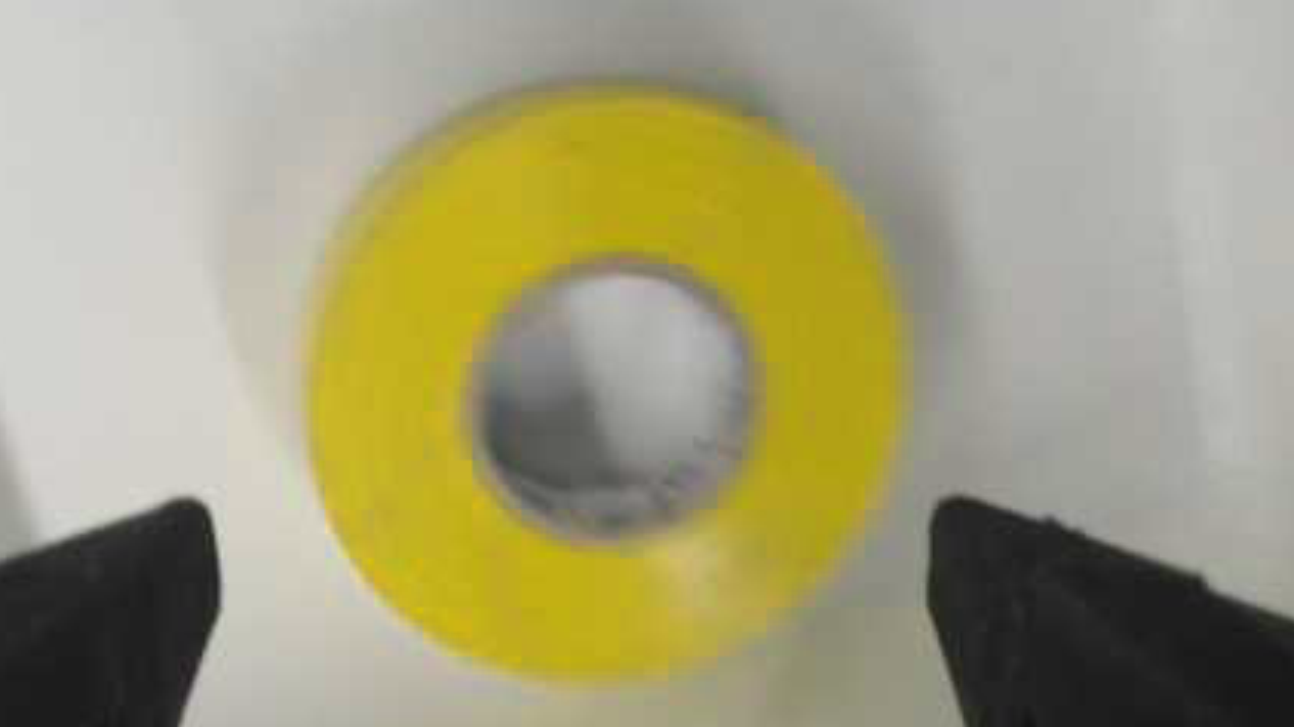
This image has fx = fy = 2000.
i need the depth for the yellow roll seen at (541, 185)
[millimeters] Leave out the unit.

229

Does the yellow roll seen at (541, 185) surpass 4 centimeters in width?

Yes

